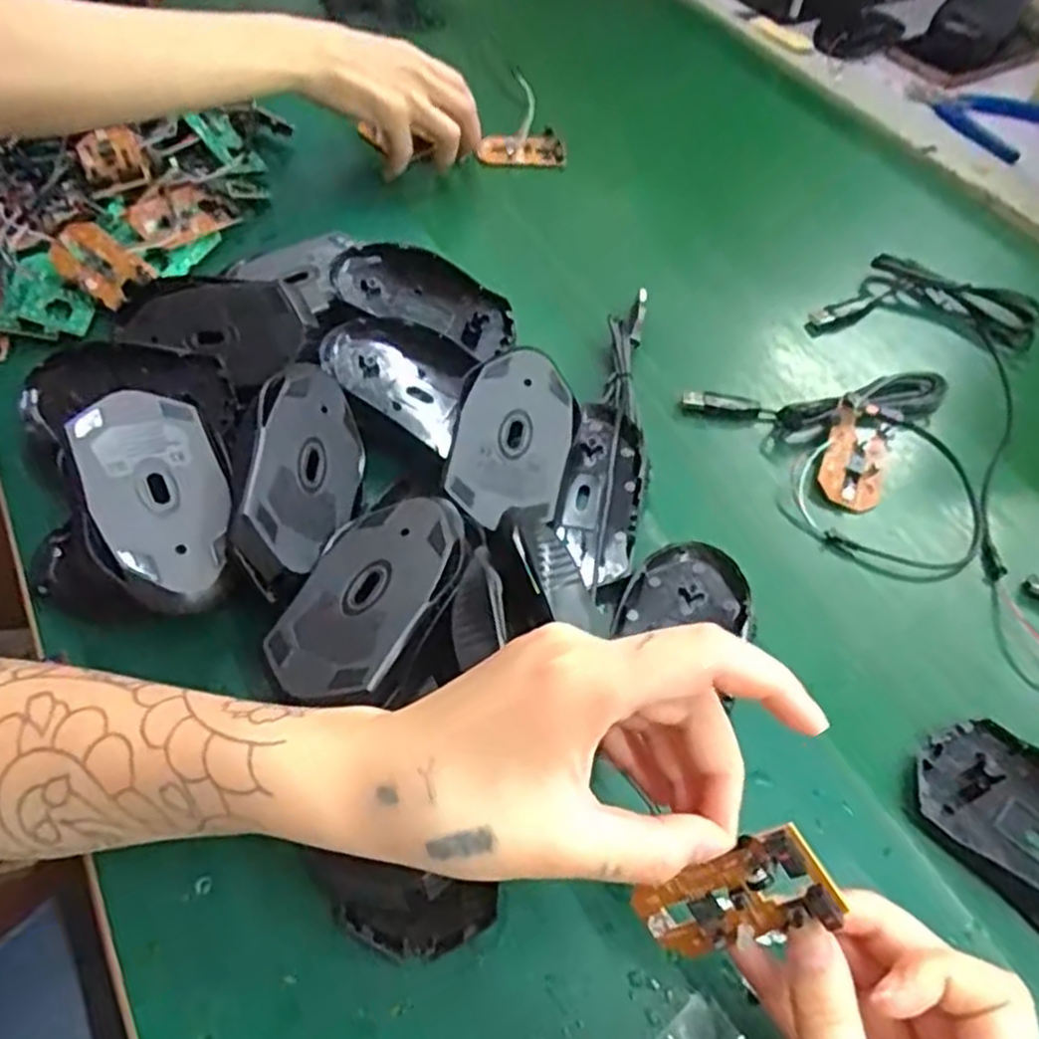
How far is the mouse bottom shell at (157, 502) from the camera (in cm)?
36.0
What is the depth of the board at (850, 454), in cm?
45.1
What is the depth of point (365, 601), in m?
0.342
